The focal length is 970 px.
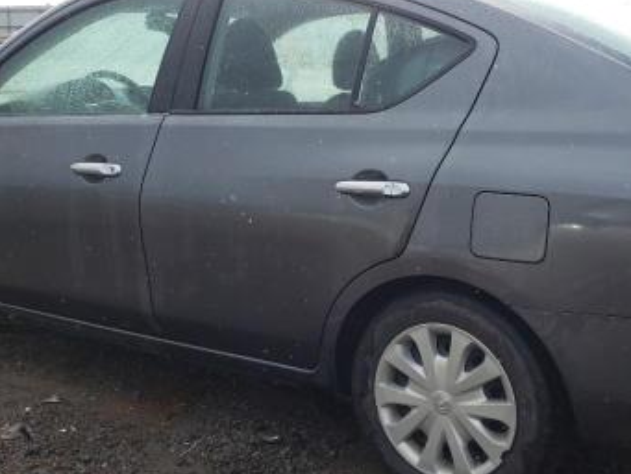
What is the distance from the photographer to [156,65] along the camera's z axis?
3.43 m

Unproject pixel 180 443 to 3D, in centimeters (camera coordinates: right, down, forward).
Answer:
(-47, 72, 343)

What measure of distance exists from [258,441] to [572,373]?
4.33ft

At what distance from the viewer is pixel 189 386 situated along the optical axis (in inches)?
156

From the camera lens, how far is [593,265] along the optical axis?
241 cm

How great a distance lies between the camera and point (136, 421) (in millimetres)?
3625

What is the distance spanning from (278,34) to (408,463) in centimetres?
143

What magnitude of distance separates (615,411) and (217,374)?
1959 millimetres

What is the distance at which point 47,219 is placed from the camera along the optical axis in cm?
362

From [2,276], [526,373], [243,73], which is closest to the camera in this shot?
[526,373]

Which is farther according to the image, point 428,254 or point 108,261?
point 108,261

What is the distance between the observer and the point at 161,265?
10.8 ft

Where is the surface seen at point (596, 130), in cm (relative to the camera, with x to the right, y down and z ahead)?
(73, -28, 248)

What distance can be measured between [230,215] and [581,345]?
1.19 meters

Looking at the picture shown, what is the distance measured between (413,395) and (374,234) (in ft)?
1.62

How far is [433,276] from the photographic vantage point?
8.95 ft

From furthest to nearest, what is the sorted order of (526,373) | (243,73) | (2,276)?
1. (2,276)
2. (243,73)
3. (526,373)

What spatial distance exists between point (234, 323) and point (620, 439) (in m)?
1.28

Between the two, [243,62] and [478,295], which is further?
[243,62]

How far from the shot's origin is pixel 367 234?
2.79 metres

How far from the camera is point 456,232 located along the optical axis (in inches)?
103

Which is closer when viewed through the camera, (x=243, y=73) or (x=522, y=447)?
(x=522, y=447)

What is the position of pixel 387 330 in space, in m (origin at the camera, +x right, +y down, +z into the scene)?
(0.21, 0.27, 2.85)
